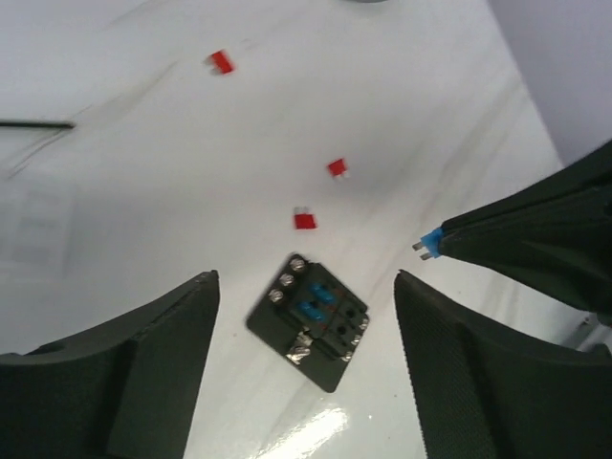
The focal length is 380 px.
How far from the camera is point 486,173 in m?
0.464

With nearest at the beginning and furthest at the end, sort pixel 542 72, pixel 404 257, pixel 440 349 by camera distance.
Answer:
pixel 440 349 → pixel 404 257 → pixel 542 72

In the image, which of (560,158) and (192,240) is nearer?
(192,240)

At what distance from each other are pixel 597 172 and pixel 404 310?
105mm

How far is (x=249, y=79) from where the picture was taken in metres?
0.323

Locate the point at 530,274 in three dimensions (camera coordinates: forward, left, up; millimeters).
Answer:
(183, -110, -22)

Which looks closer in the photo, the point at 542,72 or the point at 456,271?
the point at 456,271

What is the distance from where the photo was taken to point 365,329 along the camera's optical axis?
0.305 meters

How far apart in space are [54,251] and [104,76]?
0.422 ft

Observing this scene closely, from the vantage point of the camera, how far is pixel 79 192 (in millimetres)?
234

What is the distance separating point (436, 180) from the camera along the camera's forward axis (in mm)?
412

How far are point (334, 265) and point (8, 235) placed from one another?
22.0 cm

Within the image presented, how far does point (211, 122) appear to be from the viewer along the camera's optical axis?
0.294 m

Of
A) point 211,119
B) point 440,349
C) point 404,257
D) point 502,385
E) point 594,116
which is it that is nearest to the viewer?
point 502,385

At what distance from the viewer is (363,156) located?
36.7 cm

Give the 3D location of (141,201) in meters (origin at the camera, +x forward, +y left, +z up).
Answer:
(0.251, 0.111, 0.020)

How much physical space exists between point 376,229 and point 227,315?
16.1cm

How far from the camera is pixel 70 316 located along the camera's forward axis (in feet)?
0.701

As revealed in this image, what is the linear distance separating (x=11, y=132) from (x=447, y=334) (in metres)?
0.264

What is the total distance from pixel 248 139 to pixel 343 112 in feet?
0.372

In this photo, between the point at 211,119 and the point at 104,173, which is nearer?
the point at 104,173

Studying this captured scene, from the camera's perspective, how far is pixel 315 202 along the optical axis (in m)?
0.322

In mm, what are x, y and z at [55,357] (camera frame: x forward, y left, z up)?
(64, 43, -22)
